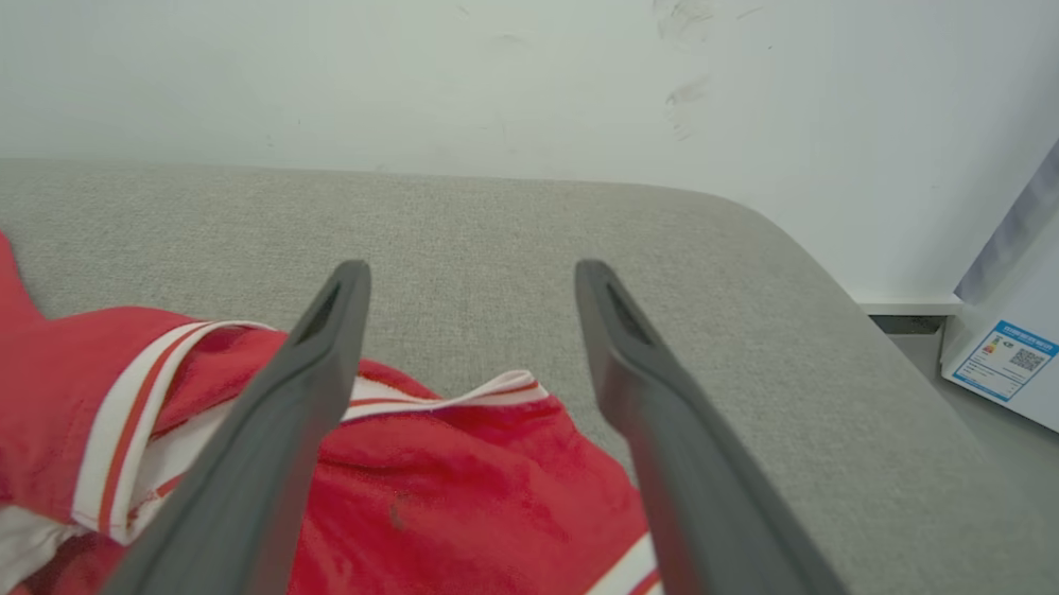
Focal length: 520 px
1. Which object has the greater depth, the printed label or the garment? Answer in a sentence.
The printed label is deeper.
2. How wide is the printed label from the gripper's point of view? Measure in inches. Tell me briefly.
3.9 in
